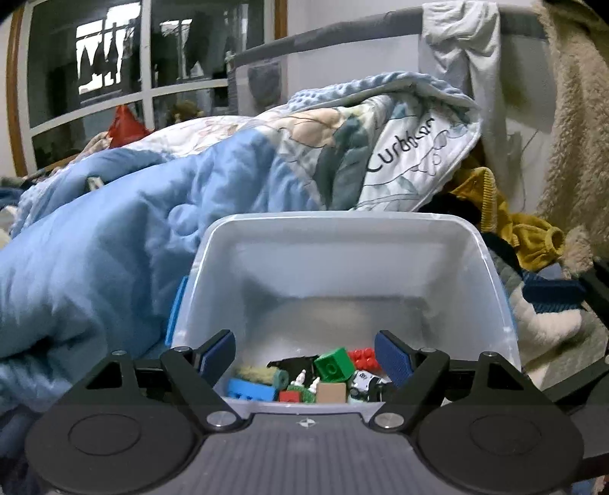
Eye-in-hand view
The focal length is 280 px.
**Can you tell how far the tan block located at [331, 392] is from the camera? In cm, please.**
Approximately 25.9 cm

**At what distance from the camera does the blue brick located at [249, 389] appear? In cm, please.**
Approximately 25.5 cm

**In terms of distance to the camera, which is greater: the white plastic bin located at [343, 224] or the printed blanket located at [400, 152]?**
The printed blanket

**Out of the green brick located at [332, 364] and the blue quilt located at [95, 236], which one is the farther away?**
The green brick

